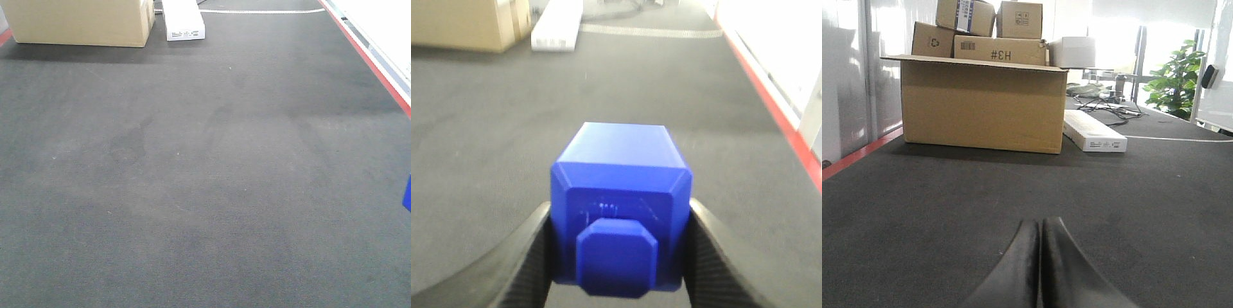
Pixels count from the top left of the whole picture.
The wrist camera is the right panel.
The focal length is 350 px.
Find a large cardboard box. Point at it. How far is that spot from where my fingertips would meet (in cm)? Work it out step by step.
Where the fingertips would meet: at (1042, 242), depth ≈ 12.0 cm
Large cardboard box: at (982, 106), depth ≈ 96.0 cm
Forward = object depth - fingertip depth = 96.0 - 12.0 = 84.0 cm
Right of the fingertips ≈ -16.4 cm
Down from the fingertips ≈ -16.3 cm
Distance = √(forward² + right² + down²) = √(84.0² + (-16.4)² + (-16.3)²) = 87.1 cm
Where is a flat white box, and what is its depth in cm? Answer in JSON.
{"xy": [1095, 131], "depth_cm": 114.4}
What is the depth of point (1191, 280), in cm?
45.3
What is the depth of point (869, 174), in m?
0.739
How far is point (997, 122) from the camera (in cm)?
97.7
